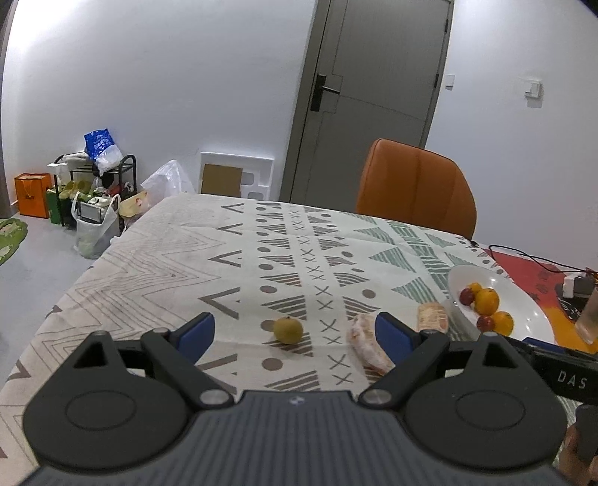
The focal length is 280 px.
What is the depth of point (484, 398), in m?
0.05
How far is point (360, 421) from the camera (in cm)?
5.1
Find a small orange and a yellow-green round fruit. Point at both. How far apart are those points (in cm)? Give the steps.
Small orange: pixel (486, 301), depth: about 32.3 cm
Yellow-green round fruit: pixel (287, 328), depth: about 24.9 cm
Difference across the image: about 27.9 cm
Depth difference = 32.3 - 24.9 = 7.4 cm
Straight-line distance = sqrt(difference across the image^2 + depth difference^2) = sqrt(27.9^2 + 7.4^2) = 28.9 cm
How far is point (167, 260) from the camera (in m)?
0.32
